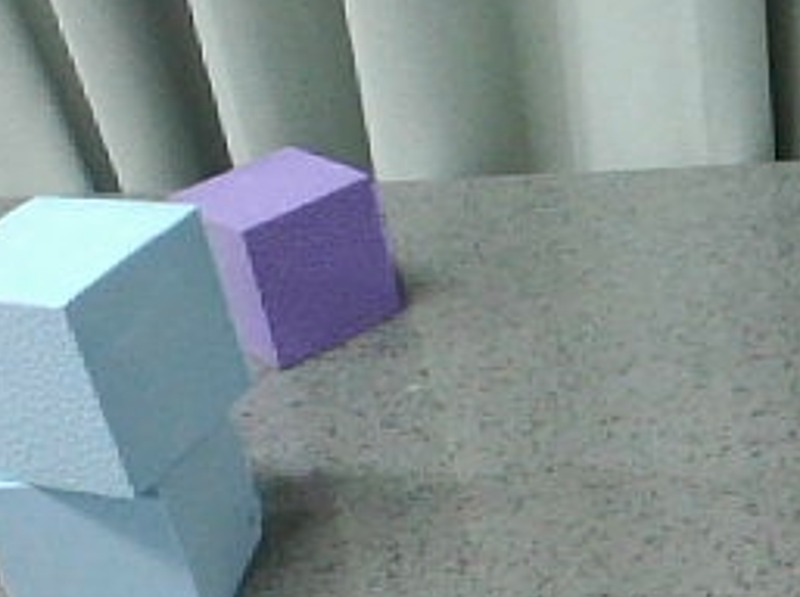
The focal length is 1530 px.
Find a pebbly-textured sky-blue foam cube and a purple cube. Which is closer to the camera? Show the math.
Pebbly-textured sky-blue foam cube: at (73, 334), depth ≈ 38.9 cm
Purple cube: at (294, 222), depth ≈ 57.9 cm
Compare the depths: 38.9 < 57.9
Closer to the camera: pebbly-textured sky-blue foam cube
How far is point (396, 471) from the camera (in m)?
0.527
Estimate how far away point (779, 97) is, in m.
0.706
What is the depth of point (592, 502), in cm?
49.3
